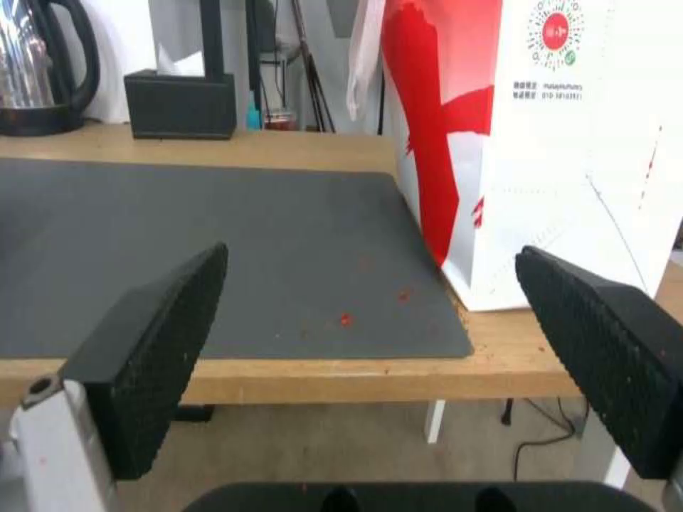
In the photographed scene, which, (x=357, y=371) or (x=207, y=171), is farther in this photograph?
(x=207, y=171)

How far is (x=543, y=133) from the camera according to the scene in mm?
265

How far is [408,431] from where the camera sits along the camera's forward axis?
1.264 meters

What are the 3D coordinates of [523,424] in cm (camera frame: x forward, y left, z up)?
(133.5, -70.5, -50.7)

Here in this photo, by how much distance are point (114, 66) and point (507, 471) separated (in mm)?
1463

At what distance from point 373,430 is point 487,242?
42.18 inches

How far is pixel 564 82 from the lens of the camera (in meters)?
0.255

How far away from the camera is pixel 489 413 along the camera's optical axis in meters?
1.361

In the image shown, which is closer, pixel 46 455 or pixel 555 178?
pixel 46 455

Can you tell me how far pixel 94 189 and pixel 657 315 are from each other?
629 millimetres

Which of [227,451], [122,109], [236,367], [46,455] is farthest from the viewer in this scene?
[227,451]

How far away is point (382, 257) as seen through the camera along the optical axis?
1.297 ft

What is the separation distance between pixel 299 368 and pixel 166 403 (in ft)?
0.572

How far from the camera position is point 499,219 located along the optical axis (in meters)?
0.286

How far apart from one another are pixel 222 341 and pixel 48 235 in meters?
0.292

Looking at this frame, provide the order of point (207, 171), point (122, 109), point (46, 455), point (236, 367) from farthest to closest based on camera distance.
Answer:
point (122, 109)
point (207, 171)
point (236, 367)
point (46, 455)

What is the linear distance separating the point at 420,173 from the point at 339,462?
0.989 m

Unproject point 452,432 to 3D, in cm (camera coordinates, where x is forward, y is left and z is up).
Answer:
(128.2, -40.7, -50.7)

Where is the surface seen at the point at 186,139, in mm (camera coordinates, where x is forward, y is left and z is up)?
(737, 340, 185)

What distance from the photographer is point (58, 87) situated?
68.9cm

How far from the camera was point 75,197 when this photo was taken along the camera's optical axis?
1.591 feet

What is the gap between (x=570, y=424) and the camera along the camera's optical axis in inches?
53.15

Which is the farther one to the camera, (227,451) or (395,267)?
(227,451)
